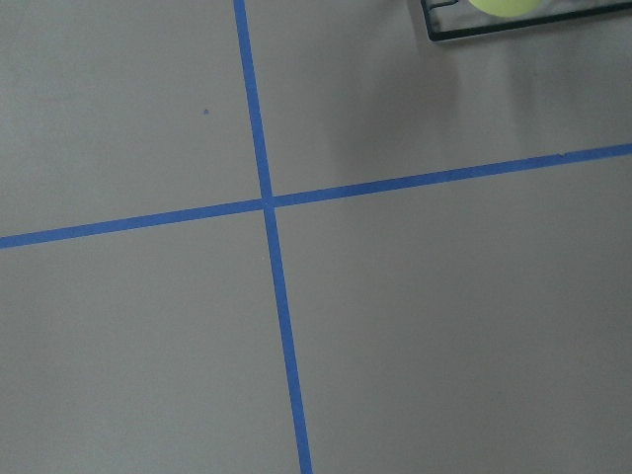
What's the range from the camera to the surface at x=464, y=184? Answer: Looks like 41.9 centimeters.
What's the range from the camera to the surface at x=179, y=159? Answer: Looks like 42.1 centimeters.
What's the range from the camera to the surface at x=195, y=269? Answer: Looks like 41.6 centimeters.
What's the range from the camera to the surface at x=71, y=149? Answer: Looks like 42.3 centimeters.
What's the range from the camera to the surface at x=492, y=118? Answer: Looks like 42.1 centimeters.
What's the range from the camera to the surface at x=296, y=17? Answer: Looks like 42.7 centimeters.
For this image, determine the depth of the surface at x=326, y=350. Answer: 41.2 centimeters or so.
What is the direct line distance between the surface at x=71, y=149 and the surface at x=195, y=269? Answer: ~16.0 centimeters
